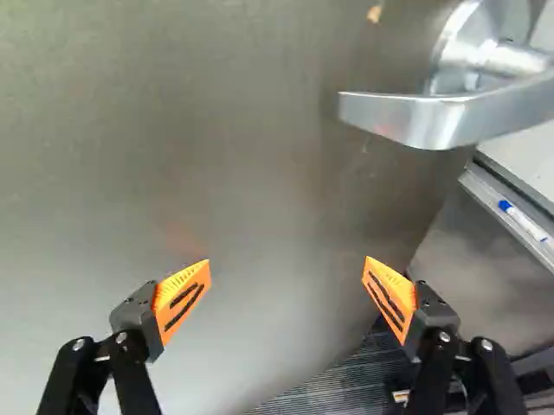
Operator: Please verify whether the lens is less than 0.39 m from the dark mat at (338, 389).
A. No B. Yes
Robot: A.
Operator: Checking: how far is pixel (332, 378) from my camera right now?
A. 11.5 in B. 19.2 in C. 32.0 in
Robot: C.
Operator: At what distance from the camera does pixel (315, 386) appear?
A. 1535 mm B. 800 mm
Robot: B.
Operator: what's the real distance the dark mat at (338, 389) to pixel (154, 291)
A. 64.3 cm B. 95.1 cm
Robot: B.
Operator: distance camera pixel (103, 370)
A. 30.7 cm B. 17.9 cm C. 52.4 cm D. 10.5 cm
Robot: D.
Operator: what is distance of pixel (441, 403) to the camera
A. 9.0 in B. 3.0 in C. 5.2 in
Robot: B.
